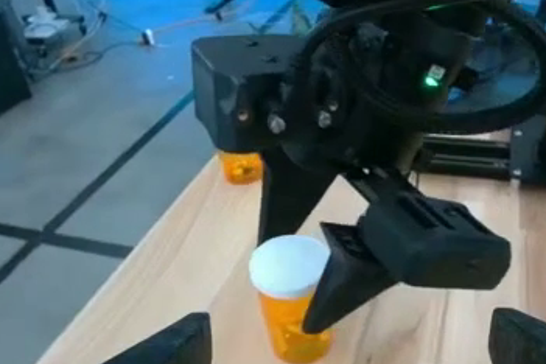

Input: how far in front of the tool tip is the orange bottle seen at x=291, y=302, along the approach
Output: 14.4 cm
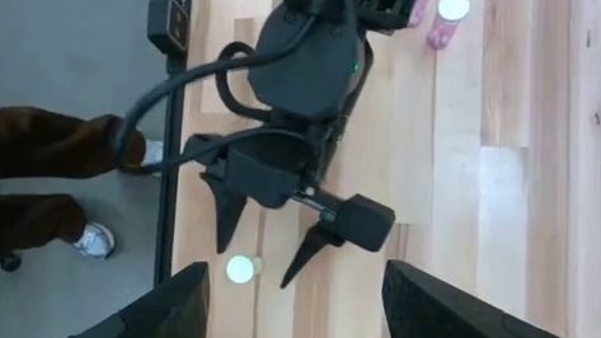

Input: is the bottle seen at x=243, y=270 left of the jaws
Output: yes
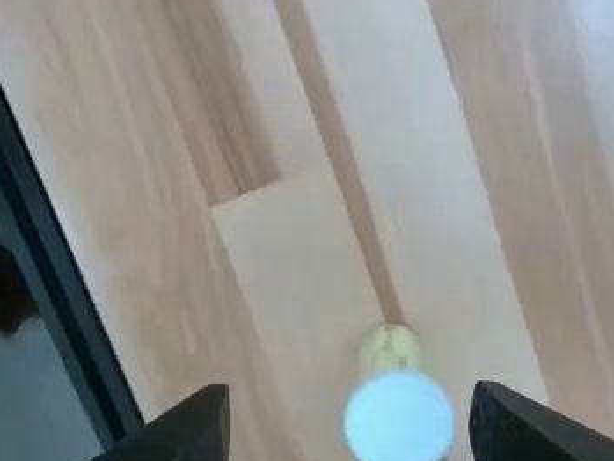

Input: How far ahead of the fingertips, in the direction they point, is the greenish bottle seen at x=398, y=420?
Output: 2.0 cm
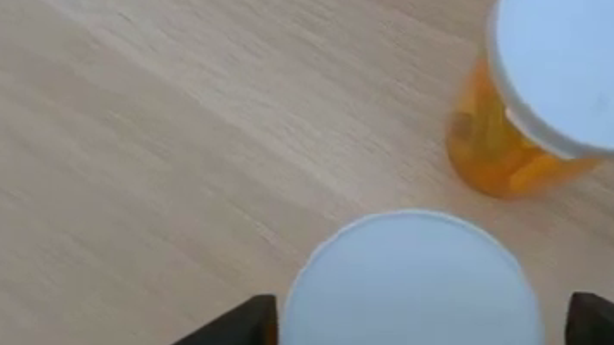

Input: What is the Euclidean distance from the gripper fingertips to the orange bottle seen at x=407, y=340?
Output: 1.6 cm
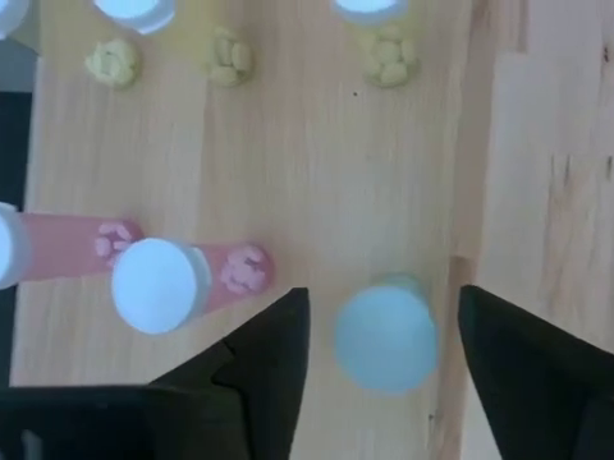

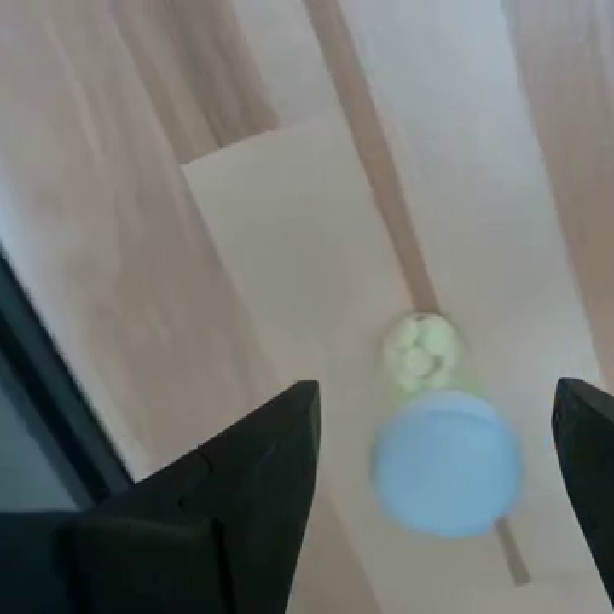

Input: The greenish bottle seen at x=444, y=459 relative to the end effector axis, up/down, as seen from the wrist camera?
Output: down: 0.1 cm
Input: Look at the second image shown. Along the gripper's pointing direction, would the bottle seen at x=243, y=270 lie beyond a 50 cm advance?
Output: no
